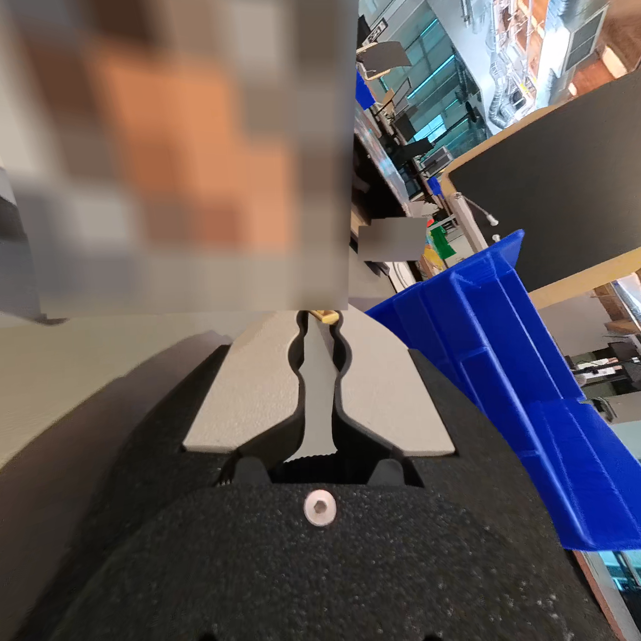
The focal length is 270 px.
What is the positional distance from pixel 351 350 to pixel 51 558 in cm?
12.6

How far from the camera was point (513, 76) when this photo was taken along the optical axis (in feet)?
16.155

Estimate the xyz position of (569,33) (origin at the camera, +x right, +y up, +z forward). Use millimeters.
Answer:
(2637, 3033, 2846)

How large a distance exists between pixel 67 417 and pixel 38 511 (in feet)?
0.105

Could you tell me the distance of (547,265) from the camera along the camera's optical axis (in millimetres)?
499

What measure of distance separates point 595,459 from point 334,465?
0.247 metres

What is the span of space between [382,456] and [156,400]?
12.2 cm

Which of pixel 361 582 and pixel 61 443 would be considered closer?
pixel 361 582

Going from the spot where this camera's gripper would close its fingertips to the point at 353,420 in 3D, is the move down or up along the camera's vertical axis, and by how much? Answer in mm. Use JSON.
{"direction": "down", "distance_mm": 35}

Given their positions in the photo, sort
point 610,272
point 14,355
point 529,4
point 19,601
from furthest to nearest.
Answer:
point 529,4 > point 610,272 > point 14,355 > point 19,601

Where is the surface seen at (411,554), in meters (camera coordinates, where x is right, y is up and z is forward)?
(0.015, -0.039, 0.045)

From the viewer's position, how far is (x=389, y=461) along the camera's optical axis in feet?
0.199

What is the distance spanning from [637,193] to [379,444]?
2.345 ft

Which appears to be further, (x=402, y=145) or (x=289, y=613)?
(x=402, y=145)

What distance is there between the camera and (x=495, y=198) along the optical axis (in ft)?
1.720

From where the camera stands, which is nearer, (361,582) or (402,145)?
(361,582)

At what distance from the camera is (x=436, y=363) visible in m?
0.215

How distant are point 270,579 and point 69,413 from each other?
0.119 m

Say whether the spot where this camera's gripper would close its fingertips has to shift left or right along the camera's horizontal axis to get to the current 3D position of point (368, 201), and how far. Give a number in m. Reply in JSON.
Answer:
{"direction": "right", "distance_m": 0.109}

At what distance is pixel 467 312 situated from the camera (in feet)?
0.663

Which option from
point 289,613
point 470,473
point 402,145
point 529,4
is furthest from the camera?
point 529,4

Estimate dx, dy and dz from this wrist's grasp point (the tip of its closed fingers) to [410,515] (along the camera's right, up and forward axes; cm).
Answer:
(1.7, -4.4, -9.5)

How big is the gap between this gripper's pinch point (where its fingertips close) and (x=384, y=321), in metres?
0.118

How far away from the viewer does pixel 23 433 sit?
100 mm

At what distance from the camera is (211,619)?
0.124ft

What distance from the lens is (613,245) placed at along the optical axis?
47.0cm

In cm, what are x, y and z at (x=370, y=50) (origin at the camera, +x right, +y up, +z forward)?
(44.5, 240.4, 239.9)
